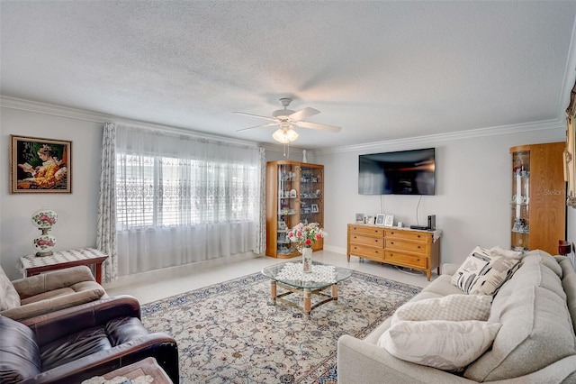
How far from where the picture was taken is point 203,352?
2408mm

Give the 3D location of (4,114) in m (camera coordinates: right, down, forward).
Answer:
(-3.21, -0.87, 3.13)

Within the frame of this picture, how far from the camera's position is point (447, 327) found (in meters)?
1.25

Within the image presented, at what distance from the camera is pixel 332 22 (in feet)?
5.44

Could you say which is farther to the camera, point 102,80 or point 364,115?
point 364,115

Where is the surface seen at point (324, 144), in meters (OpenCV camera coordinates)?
(0.79, -1.03, 6.00)

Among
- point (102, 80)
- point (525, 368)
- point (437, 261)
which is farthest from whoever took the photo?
point (437, 261)

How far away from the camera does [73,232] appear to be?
142 inches

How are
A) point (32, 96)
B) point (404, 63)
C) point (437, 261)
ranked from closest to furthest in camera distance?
point (404, 63)
point (32, 96)
point (437, 261)

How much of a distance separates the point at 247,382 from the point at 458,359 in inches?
59.6

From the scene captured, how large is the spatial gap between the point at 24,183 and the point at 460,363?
14.6 ft

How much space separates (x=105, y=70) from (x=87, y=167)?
1.94 metres

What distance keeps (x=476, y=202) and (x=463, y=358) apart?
410 cm

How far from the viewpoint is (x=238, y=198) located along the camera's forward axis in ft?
17.7

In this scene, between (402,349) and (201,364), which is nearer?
(402,349)

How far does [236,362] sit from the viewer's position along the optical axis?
7.41ft

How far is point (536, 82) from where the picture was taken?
251cm

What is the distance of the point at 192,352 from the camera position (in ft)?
7.86

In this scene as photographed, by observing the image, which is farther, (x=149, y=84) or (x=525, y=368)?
(x=149, y=84)

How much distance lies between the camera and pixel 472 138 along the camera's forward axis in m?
4.52

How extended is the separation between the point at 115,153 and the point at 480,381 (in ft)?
14.6

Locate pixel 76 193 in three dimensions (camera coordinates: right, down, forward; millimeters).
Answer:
(-2788, 18, 3648)

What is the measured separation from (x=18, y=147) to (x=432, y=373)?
4.46m
